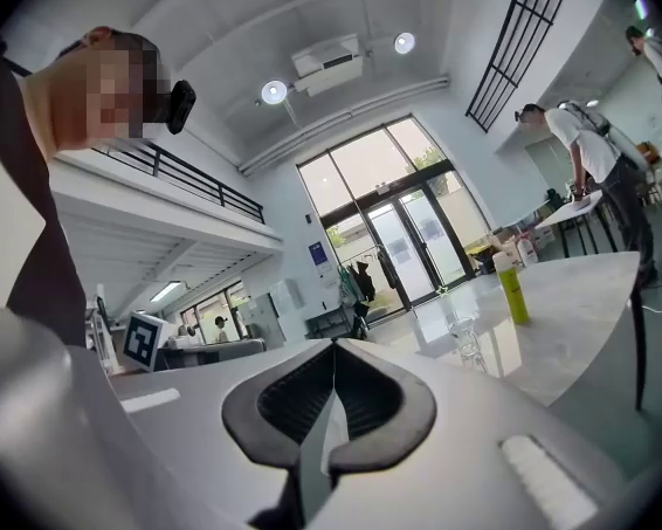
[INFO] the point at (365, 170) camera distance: 3.9m.
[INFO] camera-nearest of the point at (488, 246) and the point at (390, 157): The point at (488, 246).
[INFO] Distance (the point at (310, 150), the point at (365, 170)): 1.5m.
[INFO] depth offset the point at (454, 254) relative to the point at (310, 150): -0.6m.
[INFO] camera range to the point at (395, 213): 3.7m.
